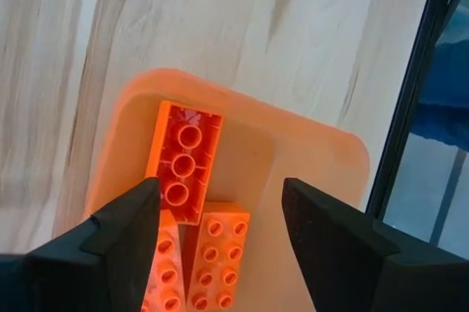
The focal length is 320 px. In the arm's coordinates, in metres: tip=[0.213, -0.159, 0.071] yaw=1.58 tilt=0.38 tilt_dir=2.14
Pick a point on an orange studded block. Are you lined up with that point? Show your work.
Orange studded block: at (188, 127)
Spot straight below the gripper: (179, 158)
Gap right in the picture ≈ 0.006 m
Gap up in the picture ≈ 0.016 m
Picture right, in the arm's axes = (cos(yaw), sin(yaw)) = (cos(1.58), sin(1.58)) = (-0.009, 1.000)
Picture up, in the arm's axes = (-sin(yaw), cos(yaw)) = (-1.000, -0.009)
Move = gap right * picture right + gap up * picture up = 0.006 * (-0.009, 1.000) + 0.016 * (-1.000, -0.009) = (-0.016, 0.006) m
New position = tip + move = (0.213, -0.159) + (-0.016, 0.006) = (0.197, -0.153) m
Distance to move = sqrt((-0.016)^2 + 0.006^2) = 0.017 m
Lined up (within 0.02 m)? 0.017 < 0.02, so yes
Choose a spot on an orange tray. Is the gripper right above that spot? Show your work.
Orange tray: at (277, 146)
Spot straight below the gripper: (179, 158)
Gap right in the picture ≈ 0.080 m
Gap up in the picture ≈ -0.003 m
Picture right, in the arm's axes = (cos(yaw), sin(yaw)) = (cos(1.58), sin(1.58)) = (-0.009, 1.000)
Picture up, in the arm's axes = (-sin(yaw), cos(yaw)) = (-1.000, -0.009)
Move = gap right * picture right + gap up * picture up = 0.080 * (-0.009, 1.000) + (-0.003) * (-1.000, -0.009) = (0.002, 0.080) m
New position = tip + move = (0.213, -0.159) + (0.002, 0.080) = (0.215, -0.079) m
Distance to move = sqrt(0.002^2 + 0.080^2) = 0.080 m
Lined up (within 0.02 m)? 0.080 >= 0.02, so no
